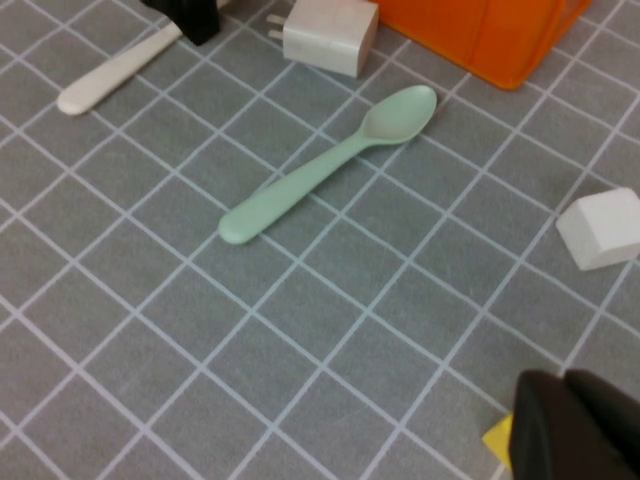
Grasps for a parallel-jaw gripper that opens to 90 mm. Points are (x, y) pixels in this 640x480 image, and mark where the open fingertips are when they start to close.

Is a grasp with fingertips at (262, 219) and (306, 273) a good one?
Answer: No

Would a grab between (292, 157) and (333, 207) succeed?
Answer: Yes

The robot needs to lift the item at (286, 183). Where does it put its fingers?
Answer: [[313, 148], [352, 185]]

